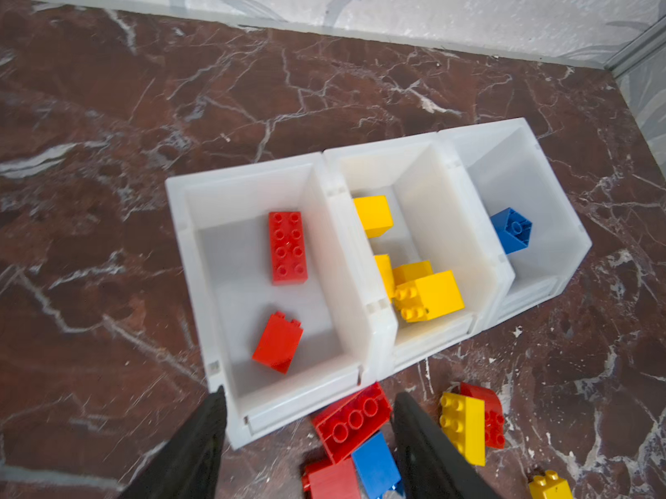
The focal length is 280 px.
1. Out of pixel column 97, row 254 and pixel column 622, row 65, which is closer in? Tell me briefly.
It's pixel column 97, row 254.
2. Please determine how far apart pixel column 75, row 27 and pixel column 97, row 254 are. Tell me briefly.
Somewhere around 24.3 cm.
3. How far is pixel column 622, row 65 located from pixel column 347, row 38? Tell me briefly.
I get 58.8 cm.
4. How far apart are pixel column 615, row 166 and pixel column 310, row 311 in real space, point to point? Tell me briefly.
Looks like 55.4 cm.
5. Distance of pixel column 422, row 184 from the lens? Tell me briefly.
I'd say 29.6 cm.
